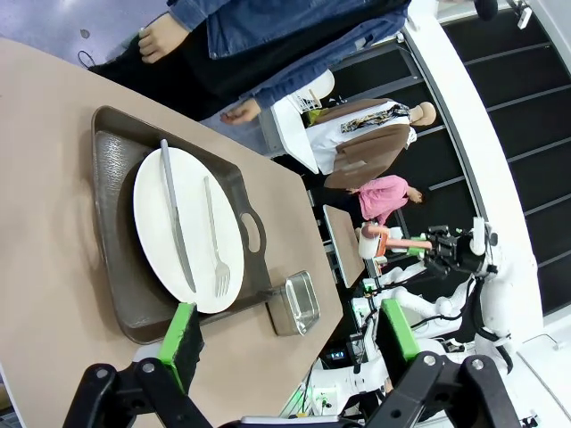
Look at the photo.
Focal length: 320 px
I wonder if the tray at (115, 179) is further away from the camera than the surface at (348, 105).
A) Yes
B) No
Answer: B) No
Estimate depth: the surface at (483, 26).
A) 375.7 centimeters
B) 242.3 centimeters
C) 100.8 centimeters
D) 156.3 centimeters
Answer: A) 375.7 centimeters
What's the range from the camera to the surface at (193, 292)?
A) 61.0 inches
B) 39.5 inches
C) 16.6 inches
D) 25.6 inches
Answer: C) 16.6 inches
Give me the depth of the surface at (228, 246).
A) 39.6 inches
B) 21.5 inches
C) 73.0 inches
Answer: B) 21.5 inches
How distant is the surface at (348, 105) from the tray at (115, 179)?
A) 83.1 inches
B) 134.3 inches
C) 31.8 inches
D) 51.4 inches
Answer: A) 83.1 inches
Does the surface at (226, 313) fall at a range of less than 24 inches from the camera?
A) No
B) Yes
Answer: B) Yes
